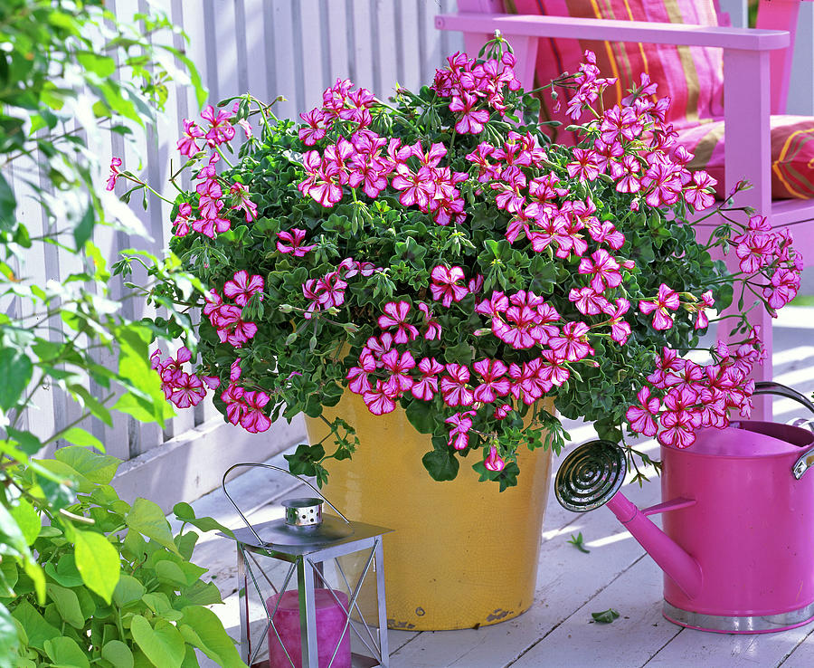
Tip to tip, the green foliage at (x=419, y=246) measures about 0.6 m.
Edge to edge, the yellow ceramic pot spans 0.3 m.
Measured from the camera, the watering can spout at (x=603, y=487) is 1.9 m away.
The distance between the lens and the chair armrest at (x=614, y=32) is 2.5 m.
